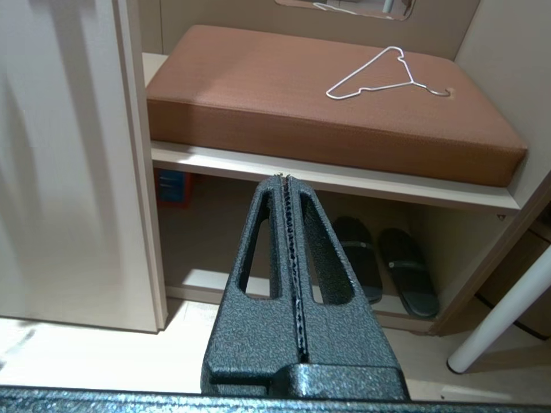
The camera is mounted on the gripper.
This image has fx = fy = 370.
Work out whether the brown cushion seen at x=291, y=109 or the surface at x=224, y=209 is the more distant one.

the surface at x=224, y=209

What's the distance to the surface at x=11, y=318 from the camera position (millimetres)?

816 millimetres

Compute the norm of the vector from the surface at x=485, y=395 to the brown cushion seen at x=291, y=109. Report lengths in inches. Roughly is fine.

31 inches

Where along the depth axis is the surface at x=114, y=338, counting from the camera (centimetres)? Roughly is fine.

82 centimetres

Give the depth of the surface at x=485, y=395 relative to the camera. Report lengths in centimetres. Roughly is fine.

88 centimetres

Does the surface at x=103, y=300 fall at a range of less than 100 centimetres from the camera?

yes

